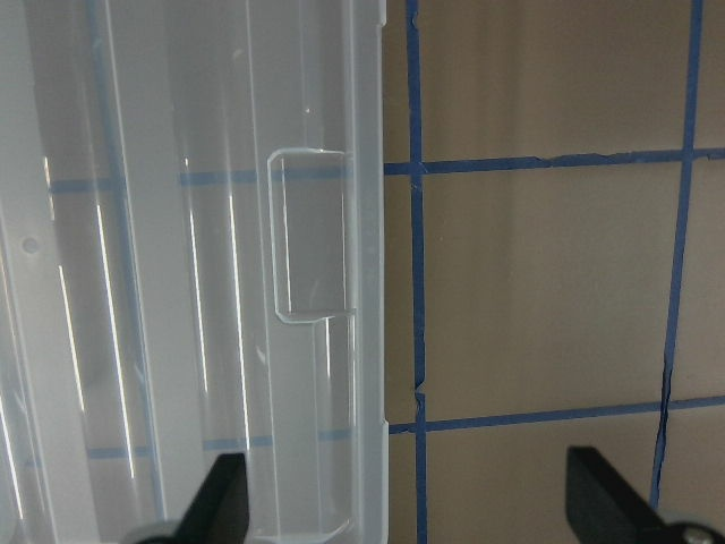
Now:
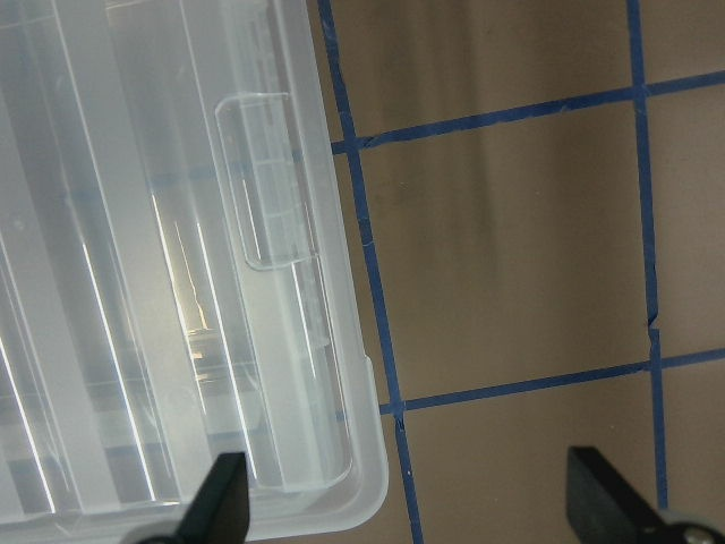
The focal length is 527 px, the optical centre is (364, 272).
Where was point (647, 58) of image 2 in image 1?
[425, 137]
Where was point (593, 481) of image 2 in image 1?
on the gripper
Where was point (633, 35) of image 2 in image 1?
[413, 113]
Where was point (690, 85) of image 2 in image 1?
[464, 168]
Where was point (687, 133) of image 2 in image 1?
[459, 212]
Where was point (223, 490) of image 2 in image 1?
on the gripper
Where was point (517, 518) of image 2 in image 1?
out of view
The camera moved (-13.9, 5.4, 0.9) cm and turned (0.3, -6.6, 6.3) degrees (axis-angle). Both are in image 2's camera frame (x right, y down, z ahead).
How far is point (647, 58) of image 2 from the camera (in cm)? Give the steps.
Match in image 1: (425, 137)
Lens distortion: small
Without the rotation = (425, 137) rotated by (-0.3, 6.6, -6.3) degrees = (472, 128)
Disparity in x = 472 − 647 = -175 px
Pixels from centre = 472 − 364 = 108 px
Depth = (focal length × move right − pixels from centre × move ahead) / disparity = (527 × (-13.9) − 108 × 0.9) / (-175) = (-7325.3 − 97.2) / (-175) = -7422.5 / (-175) = 42.4 cm
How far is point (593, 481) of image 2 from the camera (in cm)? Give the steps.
Match in image 1: it moves with the camera, so can't triangulate
Depth ≈ 12.8 cm
